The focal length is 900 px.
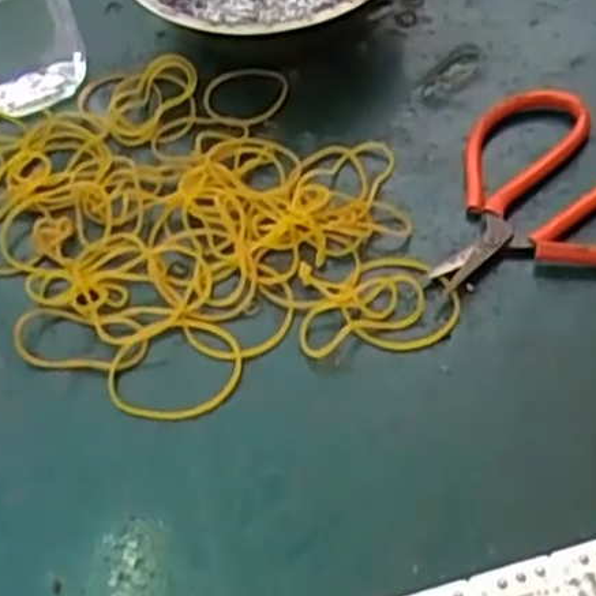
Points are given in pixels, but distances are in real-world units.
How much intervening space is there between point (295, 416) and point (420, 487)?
1.89 inches

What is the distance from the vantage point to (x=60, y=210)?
1.198ft

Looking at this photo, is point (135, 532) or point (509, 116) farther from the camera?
point (509, 116)

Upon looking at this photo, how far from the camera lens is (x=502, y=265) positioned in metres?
0.334

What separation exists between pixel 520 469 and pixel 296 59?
0.687ft

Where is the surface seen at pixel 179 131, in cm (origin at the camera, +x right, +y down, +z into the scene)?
(-5.1, -7.2, 38.8)

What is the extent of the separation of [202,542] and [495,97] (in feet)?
0.730

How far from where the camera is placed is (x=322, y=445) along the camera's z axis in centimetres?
30.1

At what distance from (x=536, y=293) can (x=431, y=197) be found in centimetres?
6.0

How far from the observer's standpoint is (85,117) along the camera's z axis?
390 mm

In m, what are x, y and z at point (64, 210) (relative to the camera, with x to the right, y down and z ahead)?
(-0.094, -0.035, 0.365)

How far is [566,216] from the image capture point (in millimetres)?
340

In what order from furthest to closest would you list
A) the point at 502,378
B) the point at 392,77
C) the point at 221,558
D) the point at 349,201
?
the point at 392,77, the point at 349,201, the point at 502,378, the point at 221,558

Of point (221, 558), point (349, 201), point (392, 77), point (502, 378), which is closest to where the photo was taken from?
point (221, 558)

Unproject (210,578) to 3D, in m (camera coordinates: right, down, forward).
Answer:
(-0.026, 0.084, 0.277)

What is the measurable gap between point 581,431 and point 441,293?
6.9 cm

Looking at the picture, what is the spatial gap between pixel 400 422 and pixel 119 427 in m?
0.094

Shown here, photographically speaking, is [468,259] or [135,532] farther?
[468,259]

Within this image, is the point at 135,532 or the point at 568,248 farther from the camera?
the point at 568,248

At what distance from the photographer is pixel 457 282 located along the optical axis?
1.084 feet

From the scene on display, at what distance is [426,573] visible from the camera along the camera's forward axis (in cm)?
27.2

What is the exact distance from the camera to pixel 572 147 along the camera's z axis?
1.176 feet

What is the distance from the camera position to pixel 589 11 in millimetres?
410
